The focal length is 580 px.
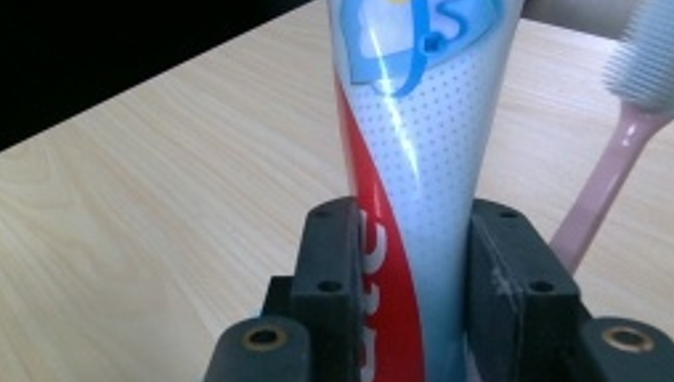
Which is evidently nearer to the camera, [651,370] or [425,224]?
[651,370]

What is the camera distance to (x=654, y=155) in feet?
0.983

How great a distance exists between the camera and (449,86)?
90 millimetres

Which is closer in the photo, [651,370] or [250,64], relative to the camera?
[651,370]

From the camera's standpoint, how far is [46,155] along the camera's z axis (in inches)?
16.32

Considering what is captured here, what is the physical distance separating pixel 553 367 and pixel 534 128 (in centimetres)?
28.1

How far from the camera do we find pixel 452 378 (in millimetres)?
92

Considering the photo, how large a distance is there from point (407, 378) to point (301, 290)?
28mm

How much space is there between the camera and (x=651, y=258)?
248mm

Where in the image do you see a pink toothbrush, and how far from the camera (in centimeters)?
[648, 94], 11.9 centimeters

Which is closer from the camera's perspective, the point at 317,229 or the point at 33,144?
the point at 317,229

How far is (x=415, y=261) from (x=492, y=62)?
0.034 metres

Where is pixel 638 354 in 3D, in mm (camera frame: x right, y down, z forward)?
(36, 20, 67)

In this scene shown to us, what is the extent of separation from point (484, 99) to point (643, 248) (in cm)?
20.2

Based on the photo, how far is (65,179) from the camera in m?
0.387

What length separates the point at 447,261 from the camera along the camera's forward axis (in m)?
0.093

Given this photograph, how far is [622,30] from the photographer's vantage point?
1.350 meters

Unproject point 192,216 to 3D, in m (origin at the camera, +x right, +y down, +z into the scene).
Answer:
(-0.082, 0.015, 0.330)
